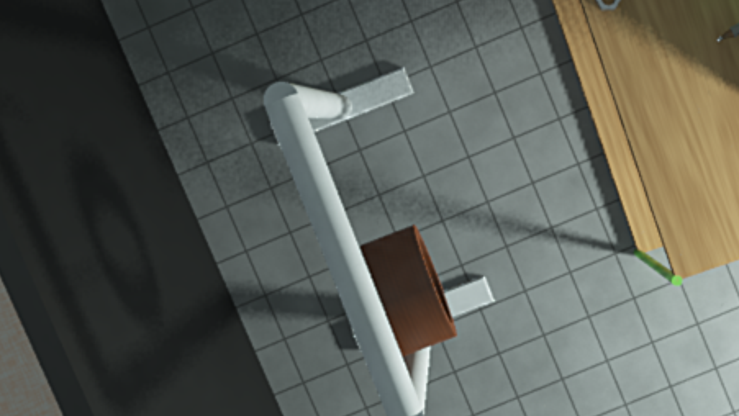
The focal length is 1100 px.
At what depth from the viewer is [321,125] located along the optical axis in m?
1.21

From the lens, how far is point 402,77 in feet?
3.93

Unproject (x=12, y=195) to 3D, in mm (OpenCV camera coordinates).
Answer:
(-250, -9, 786)

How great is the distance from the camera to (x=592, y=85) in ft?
3.87

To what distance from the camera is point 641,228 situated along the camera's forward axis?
3.901ft

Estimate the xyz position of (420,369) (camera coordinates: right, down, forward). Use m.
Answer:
(0.042, 0.133, 0.905)

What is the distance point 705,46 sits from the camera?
97.5 cm

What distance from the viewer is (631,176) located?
3.889ft

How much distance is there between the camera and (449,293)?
3.979 ft

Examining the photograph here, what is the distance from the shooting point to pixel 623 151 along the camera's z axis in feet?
3.88

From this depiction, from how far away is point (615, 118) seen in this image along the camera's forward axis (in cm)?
118.2

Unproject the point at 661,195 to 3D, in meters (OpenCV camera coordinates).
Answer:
(0.265, -0.011, 0.988)
